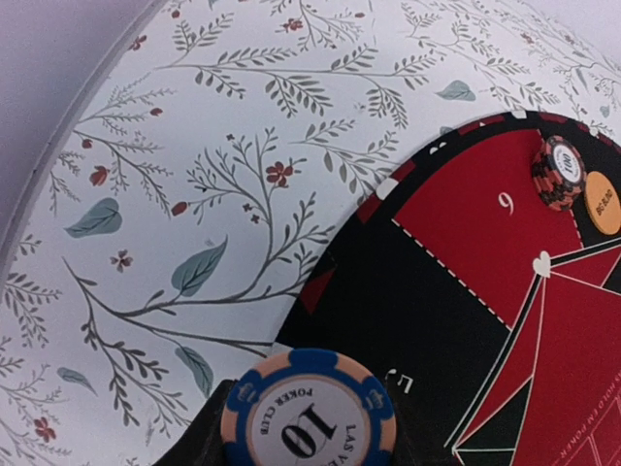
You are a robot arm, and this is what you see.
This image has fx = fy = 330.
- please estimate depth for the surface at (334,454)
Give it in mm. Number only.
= 61
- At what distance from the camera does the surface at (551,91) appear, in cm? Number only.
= 20.6
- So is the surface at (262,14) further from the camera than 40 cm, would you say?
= No.
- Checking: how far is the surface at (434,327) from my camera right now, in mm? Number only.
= 142
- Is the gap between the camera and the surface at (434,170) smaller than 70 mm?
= No.
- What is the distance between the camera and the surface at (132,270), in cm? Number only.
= 13.8
